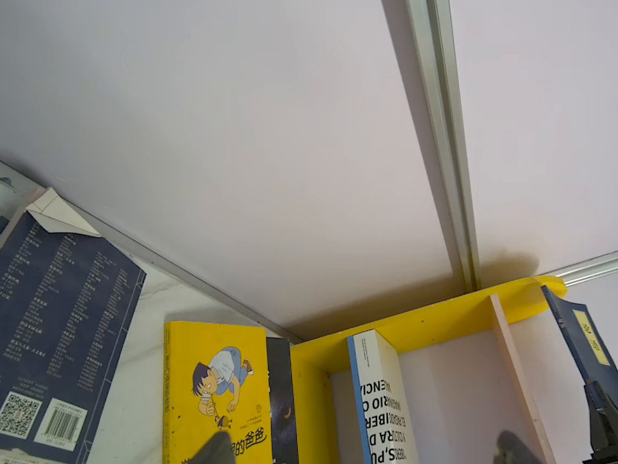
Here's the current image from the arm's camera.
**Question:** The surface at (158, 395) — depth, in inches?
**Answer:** 17.3 inches from the camera.

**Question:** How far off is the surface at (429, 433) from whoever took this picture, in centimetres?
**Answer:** The depth is 72.4 centimetres.

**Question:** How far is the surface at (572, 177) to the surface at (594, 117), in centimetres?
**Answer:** Straight line: 10.9 centimetres.

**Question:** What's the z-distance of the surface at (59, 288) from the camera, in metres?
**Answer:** Looks like 0.355 metres.

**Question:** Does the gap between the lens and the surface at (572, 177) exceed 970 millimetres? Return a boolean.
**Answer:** false

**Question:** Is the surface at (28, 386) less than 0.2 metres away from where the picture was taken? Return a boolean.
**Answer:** false

